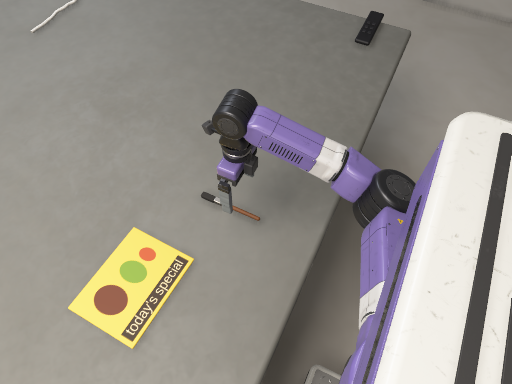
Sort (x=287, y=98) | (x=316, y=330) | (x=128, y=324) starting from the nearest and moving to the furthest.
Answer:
1. (x=128, y=324)
2. (x=287, y=98)
3. (x=316, y=330)

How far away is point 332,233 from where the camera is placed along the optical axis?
197.2 cm

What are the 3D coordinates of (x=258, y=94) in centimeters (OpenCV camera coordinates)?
(0.9, -34.1, 144.0)

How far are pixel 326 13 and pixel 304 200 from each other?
94.3 cm

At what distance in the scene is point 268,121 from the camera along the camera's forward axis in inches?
30.71

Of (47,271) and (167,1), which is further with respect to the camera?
(167,1)

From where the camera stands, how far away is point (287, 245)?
1.112 meters

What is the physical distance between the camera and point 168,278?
41.30 inches

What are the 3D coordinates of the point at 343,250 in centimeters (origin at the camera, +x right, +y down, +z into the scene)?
(40.9, 27.3, 192.2)

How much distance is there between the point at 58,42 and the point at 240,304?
4.131 ft

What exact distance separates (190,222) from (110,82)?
66.3cm

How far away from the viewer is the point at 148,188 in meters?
1.212

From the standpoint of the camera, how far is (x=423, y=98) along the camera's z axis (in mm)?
2499

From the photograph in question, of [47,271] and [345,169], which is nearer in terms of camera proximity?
[345,169]

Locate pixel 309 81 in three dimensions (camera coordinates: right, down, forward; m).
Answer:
(0.193, -0.398, 1.480)

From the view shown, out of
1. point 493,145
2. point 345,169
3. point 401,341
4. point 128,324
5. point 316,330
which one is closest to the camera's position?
point 401,341

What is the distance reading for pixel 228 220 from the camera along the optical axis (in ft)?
3.784

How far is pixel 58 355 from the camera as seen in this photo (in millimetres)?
948

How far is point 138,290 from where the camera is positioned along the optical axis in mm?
1031

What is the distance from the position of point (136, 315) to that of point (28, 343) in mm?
251

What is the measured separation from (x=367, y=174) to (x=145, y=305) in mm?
620

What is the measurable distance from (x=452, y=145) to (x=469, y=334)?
0.182 metres

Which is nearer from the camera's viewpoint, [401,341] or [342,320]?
[401,341]
